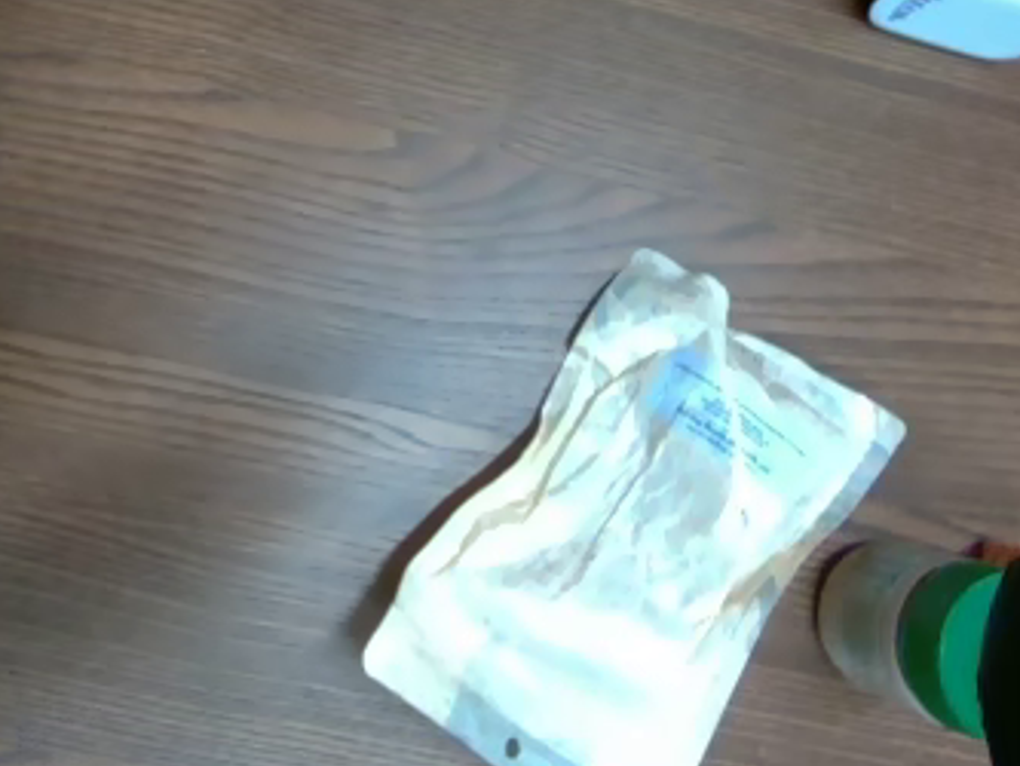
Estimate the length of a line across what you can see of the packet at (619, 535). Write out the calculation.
True span ≈ 12.3 cm
Endpoints: (516, 462), (759, 634)
Span in pixels = √((759 − 516)² + (634 − 462)²) = 298 px
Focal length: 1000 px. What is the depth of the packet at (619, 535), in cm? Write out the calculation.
Distance = focal length × true span / span in pixels = 1000 × 12.3 / 298 = 41.3 cm
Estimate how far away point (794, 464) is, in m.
0.43
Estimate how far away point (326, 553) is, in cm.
42.6
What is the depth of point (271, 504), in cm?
42.5
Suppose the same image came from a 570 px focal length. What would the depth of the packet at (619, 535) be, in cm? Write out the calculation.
Distance = focal length × true span / span in pixels = 570 × 12.3 / 298 = 23.5 cm
